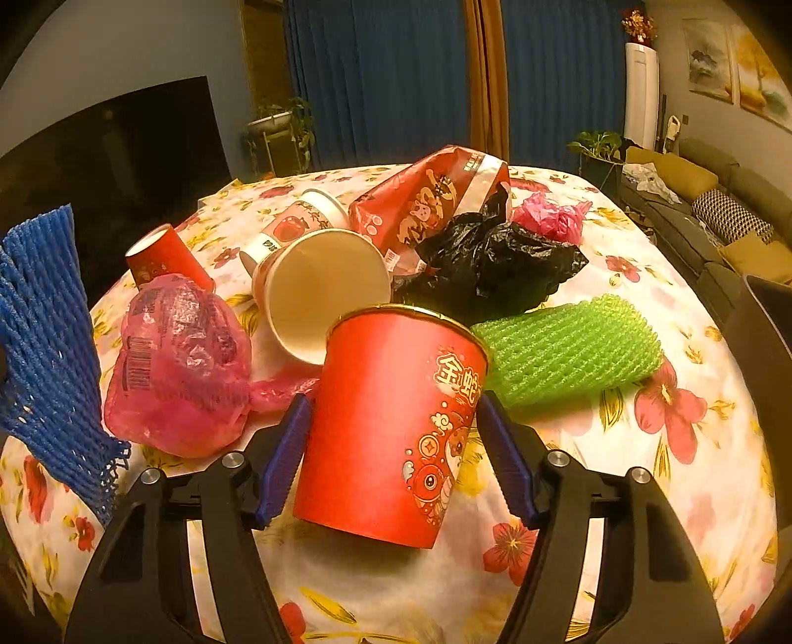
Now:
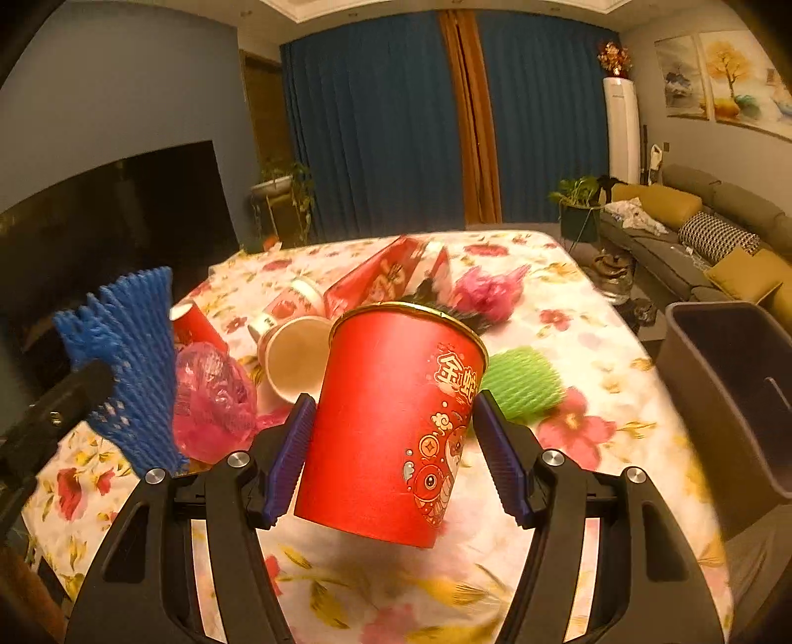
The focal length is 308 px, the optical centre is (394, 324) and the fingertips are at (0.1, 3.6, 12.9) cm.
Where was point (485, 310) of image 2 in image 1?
[557, 244]
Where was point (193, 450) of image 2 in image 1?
[159, 437]
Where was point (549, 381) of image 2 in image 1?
[648, 342]
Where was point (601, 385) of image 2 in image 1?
[684, 352]
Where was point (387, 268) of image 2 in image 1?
[433, 180]
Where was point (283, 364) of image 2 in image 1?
[288, 303]
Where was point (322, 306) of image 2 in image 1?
[346, 223]
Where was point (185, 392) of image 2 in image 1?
[143, 352]
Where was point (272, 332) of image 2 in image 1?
[273, 257]
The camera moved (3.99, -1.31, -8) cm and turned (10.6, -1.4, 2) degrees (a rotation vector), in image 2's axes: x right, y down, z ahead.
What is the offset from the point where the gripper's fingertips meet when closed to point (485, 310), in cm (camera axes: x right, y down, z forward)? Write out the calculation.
Same point in image 1: (557, 244)
Lens distortion: too large to triangulate
Estimated depth ≈ 30.7 cm
Right of the camera ≈ 9.4 cm
Down from the camera ≈ -1.5 cm
From the fingertips = (right, down, depth) - fingertips = (9.4, -1.5, 30.7) - (0.1, 3.6, 12.9) = (9.3, -5.1, 17.8) cm
Between the fingers? no
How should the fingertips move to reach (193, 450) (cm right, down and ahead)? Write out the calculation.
Same point in image 1: (159, 437)
Lens distortion: noticeable, but triangulation still works here
With the camera's turn undone = (159, 437) rotated by (-10.6, 1.4, -2) degrees = (155, 513)
Disparity in y = 513 - 450 = 63 px
Pixels from centre = 513 - 324 = 189 px
Depth = (focal length · move down - pixels from centre · move ahead) / disparity = (308 · (-1.31) - 189 · (-8)) / 63 = (-403.48 - (-1512)) / 63 = 1108.52 / 63 = 17.6 cm
Right of the camera ≈ -14.8 cm
Down from the camera ≈ 9.2 cm
From the fingertips = (right, down, depth) - fingertips = (-14.8, 9.2, 17.6) - (0.1, 3.6, 12.9) = (-14.9, 5.6, 4.7) cm
Between the fingers? no
